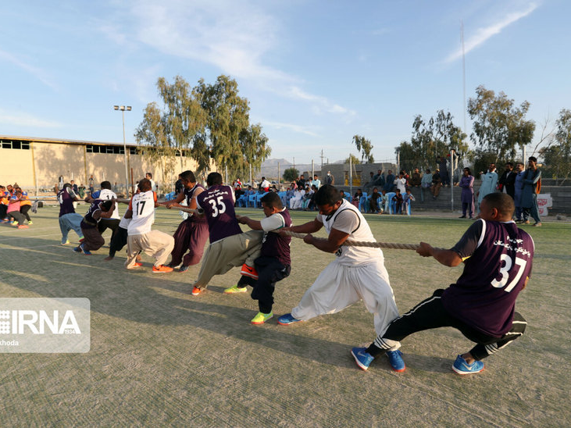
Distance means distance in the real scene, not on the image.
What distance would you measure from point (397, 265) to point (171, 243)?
434 cm

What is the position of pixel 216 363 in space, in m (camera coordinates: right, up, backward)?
(-0.63, -1.36, -3.18)

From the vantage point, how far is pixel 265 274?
163 inches

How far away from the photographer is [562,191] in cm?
1529

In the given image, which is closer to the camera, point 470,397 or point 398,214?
point 470,397

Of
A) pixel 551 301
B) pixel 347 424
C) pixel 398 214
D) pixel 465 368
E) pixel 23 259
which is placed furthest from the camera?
pixel 398 214

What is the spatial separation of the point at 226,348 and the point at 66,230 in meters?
7.78

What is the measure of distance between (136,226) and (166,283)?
1307 mm

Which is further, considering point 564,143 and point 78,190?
point 78,190

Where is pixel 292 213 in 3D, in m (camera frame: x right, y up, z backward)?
(0.35, 0.02, -18.21)

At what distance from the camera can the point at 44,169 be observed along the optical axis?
142ft

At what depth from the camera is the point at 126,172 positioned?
1718 inches

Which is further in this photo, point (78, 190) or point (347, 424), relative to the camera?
point (78, 190)

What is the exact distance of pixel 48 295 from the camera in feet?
16.6

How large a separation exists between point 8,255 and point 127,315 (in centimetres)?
565

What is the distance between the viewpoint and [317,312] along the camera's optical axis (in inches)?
146

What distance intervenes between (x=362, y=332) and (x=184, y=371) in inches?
74.4

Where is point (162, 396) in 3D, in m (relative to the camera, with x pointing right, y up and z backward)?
(-0.96, -1.41, -2.69)

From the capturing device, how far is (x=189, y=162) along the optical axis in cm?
4943

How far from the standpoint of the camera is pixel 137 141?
33416mm

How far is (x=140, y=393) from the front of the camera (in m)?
2.74

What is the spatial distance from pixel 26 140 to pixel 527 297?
170ft

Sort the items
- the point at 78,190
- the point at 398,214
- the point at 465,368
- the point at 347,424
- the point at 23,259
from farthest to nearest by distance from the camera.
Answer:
1. the point at 78,190
2. the point at 398,214
3. the point at 23,259
4. the point at 465,368
5. the point at 347,424
